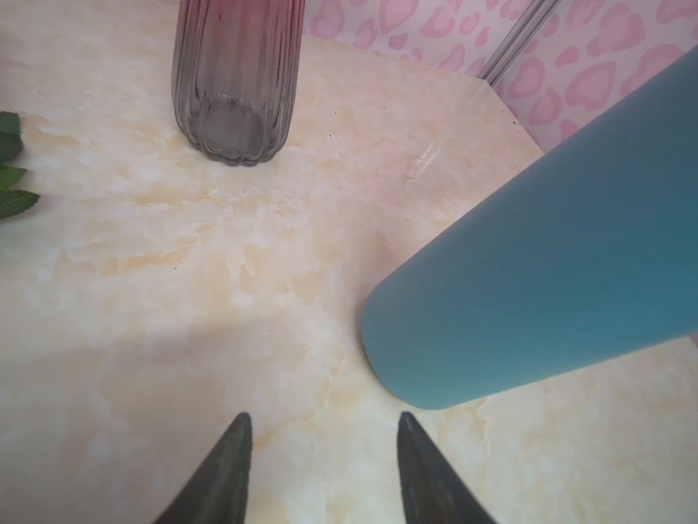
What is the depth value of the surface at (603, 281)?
About 11.1 centimetres.

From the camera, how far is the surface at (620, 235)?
About 10.4 centimetres.

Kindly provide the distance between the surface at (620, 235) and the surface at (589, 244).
About 0.8 centimetres.

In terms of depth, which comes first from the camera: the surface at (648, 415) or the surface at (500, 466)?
The surface at (500, 466).

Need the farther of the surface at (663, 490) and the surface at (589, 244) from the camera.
The surface at (663, 490).

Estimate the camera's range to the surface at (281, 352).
About 20.0 centimetres.

